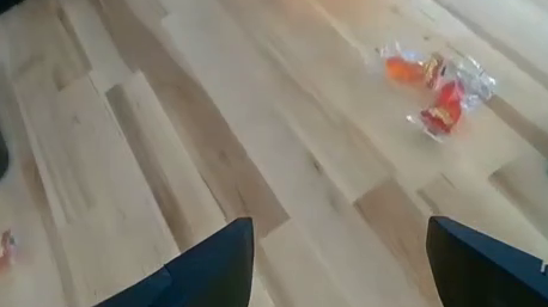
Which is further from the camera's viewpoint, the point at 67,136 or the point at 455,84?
the point at 67,136

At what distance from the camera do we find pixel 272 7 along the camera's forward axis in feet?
1.340

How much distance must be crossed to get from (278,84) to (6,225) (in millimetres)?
281

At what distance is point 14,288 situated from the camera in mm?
343

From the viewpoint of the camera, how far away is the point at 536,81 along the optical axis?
0.967 feet

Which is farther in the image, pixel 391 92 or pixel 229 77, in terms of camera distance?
pixel 229 77

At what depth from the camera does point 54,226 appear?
36.1 cm

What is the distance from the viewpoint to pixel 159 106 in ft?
1.279

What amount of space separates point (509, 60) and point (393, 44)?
0.323ft

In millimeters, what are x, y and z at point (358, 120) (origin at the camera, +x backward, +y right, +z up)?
(-324, 72, 28)

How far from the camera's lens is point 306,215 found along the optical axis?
0.983ft

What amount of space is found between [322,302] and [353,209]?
7.2 cm

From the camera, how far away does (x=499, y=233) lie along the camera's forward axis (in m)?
0.254

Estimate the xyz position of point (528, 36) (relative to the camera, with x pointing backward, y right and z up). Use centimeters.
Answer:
(-31.4, 21.7, 10.1)

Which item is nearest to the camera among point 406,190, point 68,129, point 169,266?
point 169,266

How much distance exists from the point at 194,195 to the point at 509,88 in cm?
27.4

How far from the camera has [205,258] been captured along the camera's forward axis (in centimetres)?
7.9

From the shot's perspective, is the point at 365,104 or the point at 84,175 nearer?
the point at 365,104

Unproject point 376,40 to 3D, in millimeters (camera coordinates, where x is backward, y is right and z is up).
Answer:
(-355, 95, 105)

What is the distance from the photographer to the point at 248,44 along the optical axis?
39.5cm

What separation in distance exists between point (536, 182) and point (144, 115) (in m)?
0.344

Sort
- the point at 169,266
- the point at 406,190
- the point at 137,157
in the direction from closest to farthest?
the point at 169,266, the point at 406,190, the point at 137,157

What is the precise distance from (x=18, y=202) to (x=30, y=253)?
2.29 inches
